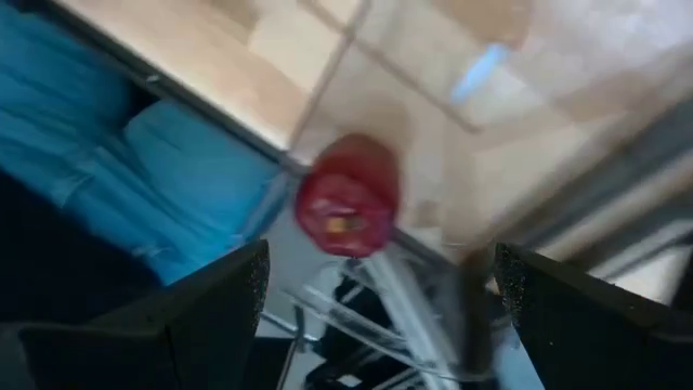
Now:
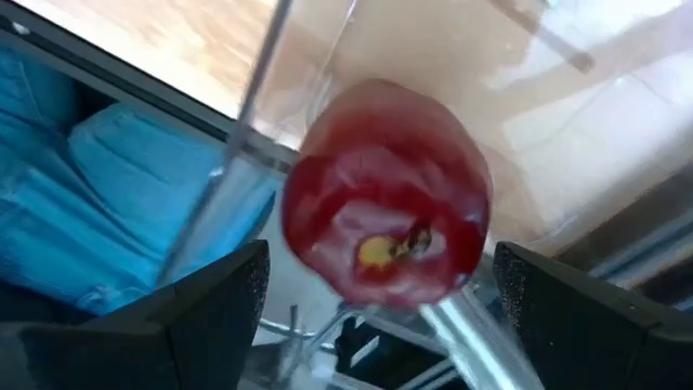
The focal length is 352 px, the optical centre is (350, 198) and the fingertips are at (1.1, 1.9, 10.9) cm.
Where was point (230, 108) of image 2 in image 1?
[279, 143]
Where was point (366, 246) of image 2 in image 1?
[332, 222]
